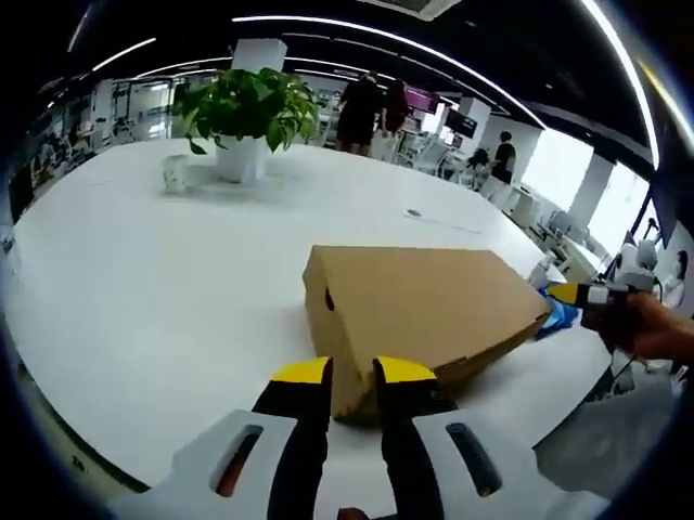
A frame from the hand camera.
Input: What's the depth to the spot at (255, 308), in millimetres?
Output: 252mm, roughly.
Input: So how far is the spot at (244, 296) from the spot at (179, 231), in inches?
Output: Approximately 8in.
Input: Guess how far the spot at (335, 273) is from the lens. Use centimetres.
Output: It's roughly 19cm from the lens.
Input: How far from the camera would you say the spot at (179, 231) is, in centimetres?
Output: I'd say 31cm.
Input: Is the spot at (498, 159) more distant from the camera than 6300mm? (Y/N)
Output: N
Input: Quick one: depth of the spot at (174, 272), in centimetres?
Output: About 25cm from the camera.
